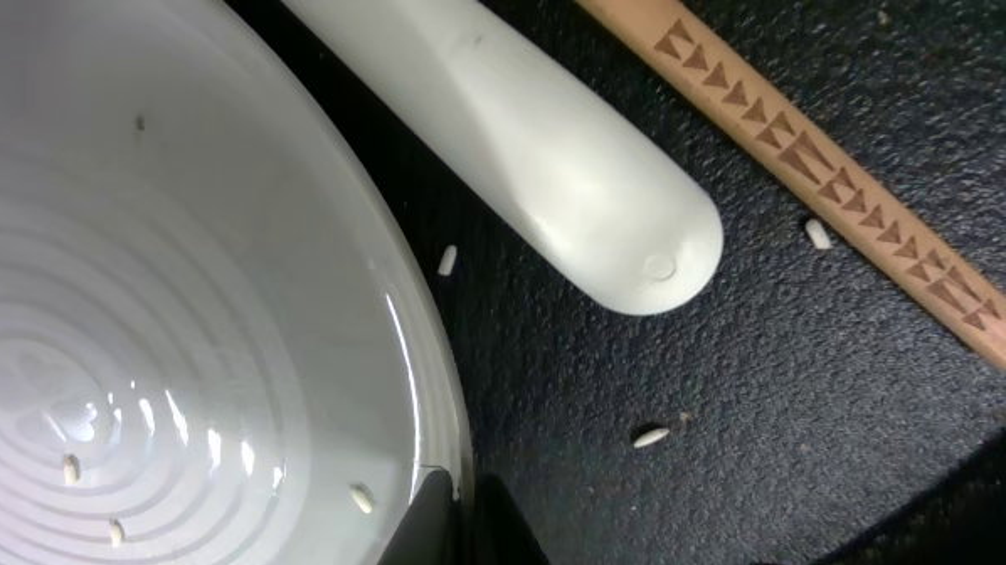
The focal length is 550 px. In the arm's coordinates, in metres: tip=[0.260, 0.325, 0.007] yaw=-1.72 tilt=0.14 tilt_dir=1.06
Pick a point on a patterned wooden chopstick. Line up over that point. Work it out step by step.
Patterned wooden chopstick: at (820, 168)
Where the gripper would land: (468, 467)
Offset right in the picture ≈ 0.051 m
Offset up in the picture ≈ 0.056 m
Picture right, in the arm's axes = (cos(yaw), sin(yaw)) = (cos(-1.72), sin(-1.72)) = (-0.149, -0.989)
Picture up, in the arm's axes = (-sin(yaw), cos(yaw)) = (0.989, -0.149)
Move = offset right * picture right + offset up * picture up = 0.051 * (-0.149, -0.989) + 0.056 * (0.989, -0.149) = (0.048, -0.059) m
New position = tip + move = (0.260, 0.325) + (0.048, -0.059) = (0.308, 0.266) m
Length of the move = sqrt(0.048^2 + (-0.059)^2) = 0.076 m
Lined up before moving (within 0.02 m)? 0.076 >= 0.02, so no
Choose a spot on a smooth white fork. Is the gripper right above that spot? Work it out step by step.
Smooth white fork: at (552, 168)
Where the gripper would land: (468, 467)
Offset right in the picture ≈ 0.012 m
Offset up in the picture ≈ 0.056 m
Picture right, in the arm's axes = (cos(yaw), sin(yaw)) = (cos(-1.72), sin(-1.72)) = (-0.149, -0.989)
Picture up, in the arm's axes = (-sin(yaw), cos(yaw)) = (0.989, -0.149)
Move = offset right * picture right + offset up * picture up = 0.012 * (-0.149, -0.989) + 0.056 * (0.989, -0.149) = (0.054, -0.020) m
New position = tip + move = (0.260, 0.325) + (0.054, -0.020) = (0.314, 0.305) m
Length of the move = sqrt(0.054^2 + (-0.020)^2) = 0.058 m
Lined up (within 0.02 m)? 0.058 >= 0.02, so no
